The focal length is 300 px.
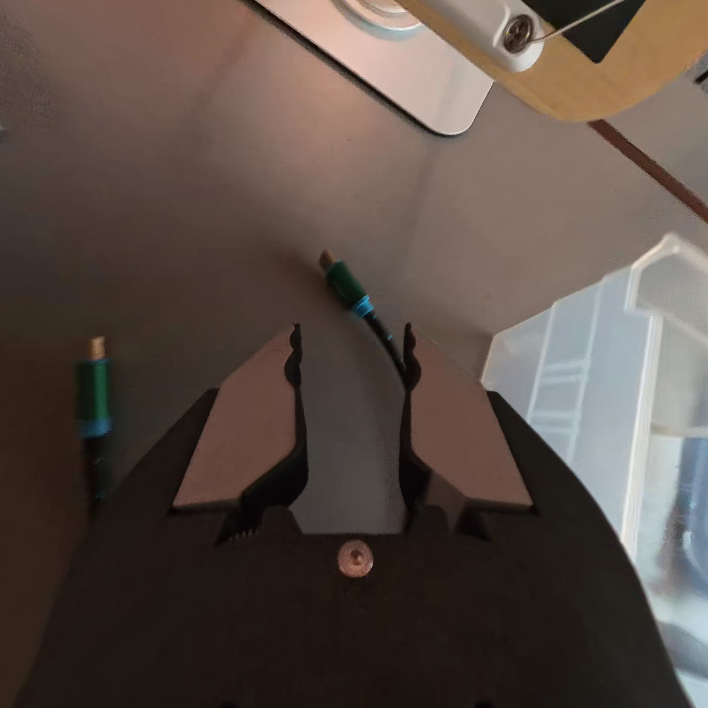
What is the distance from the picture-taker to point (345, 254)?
189mm

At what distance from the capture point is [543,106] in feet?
0.50

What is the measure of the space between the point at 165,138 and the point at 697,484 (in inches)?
17.28

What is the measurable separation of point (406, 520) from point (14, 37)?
13.37 inches

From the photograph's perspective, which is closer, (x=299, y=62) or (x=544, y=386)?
(x=544, y=386)

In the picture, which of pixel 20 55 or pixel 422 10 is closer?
pixel 422 10

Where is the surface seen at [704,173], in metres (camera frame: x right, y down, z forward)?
(0.369, -0.190, 0.313)

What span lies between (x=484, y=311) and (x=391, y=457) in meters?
0.12

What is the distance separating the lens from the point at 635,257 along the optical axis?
262mm

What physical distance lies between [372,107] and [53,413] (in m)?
0.27

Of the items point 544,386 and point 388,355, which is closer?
point 544,386

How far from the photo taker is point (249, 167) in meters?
0.18

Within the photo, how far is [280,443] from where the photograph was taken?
0.244 ft

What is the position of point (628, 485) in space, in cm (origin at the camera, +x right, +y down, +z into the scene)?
(8.3, 4.0, 9.0)

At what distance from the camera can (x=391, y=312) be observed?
0.19m

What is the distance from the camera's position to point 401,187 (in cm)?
20.9

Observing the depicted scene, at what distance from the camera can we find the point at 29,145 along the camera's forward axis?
0.15 meters
